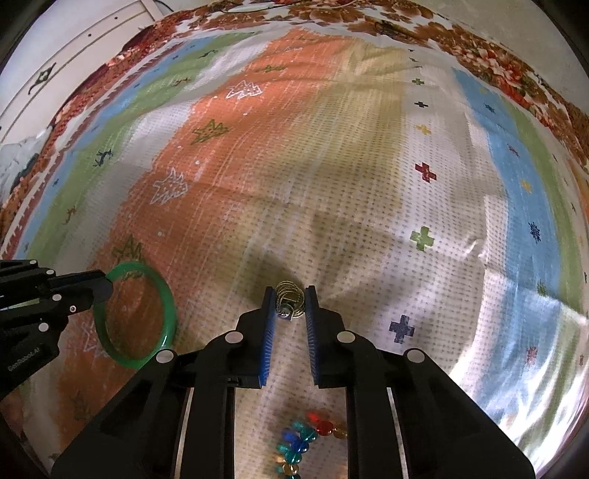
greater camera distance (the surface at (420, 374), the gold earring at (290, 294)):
gold earring at (290, 294)
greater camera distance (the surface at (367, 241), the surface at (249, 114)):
surface at (249, 114)
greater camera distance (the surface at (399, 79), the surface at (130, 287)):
surface at (399, 79)
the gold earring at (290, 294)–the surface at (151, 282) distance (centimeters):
9.7
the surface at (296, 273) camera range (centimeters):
12.7
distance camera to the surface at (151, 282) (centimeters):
13.1
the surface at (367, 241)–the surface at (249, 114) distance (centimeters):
15.9
